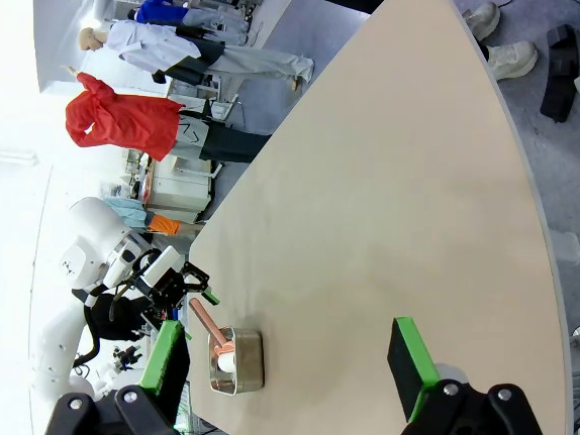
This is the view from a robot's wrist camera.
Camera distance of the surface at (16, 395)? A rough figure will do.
123 in
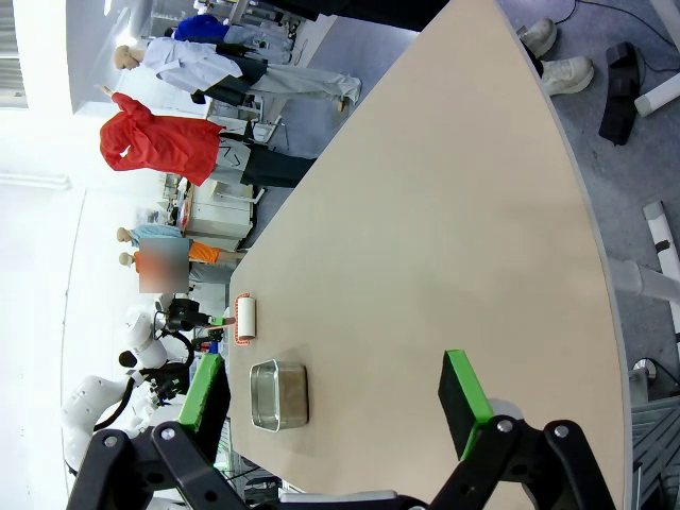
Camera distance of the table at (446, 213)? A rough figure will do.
15 in
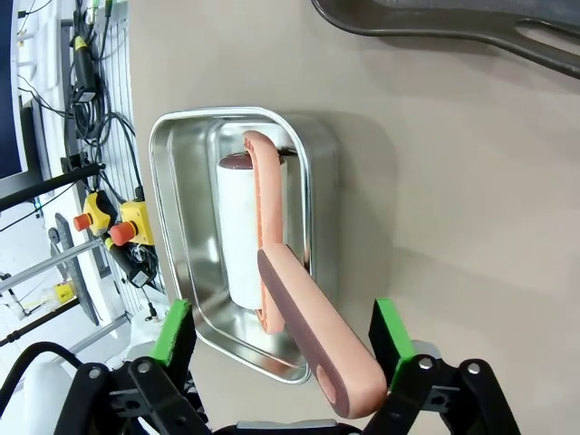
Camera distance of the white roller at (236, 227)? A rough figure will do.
8 in
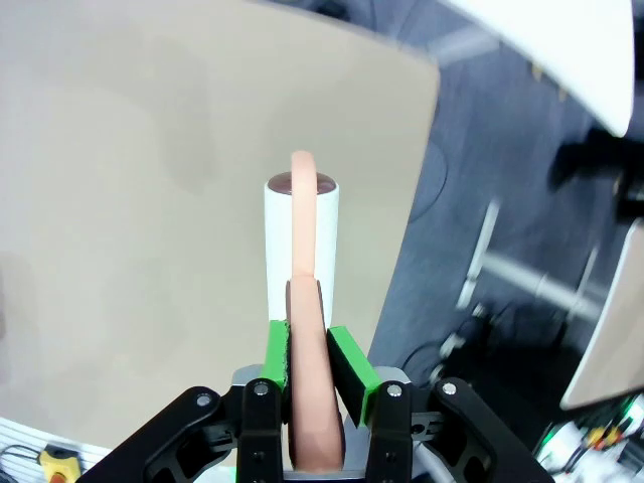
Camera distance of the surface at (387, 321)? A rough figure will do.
56 in
